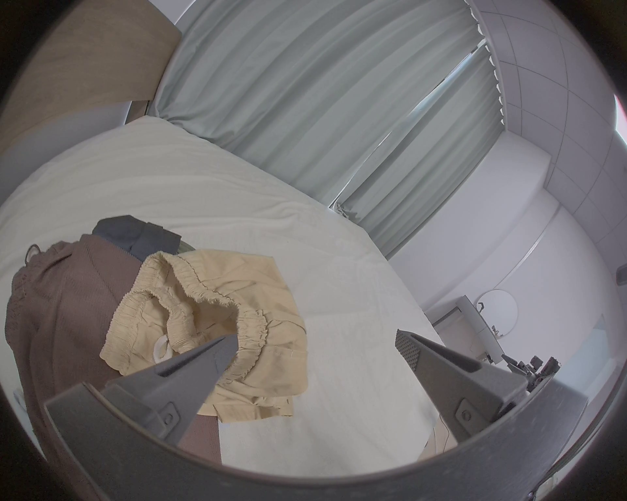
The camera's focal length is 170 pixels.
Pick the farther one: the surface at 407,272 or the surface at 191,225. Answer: the surface at 407,272
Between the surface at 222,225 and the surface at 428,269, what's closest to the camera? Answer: the surface at 222,225
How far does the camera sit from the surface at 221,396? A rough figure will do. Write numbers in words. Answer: five inches
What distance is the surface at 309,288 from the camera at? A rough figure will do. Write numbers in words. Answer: eighteen inches
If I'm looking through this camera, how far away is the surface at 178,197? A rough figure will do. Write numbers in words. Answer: fourteen inches
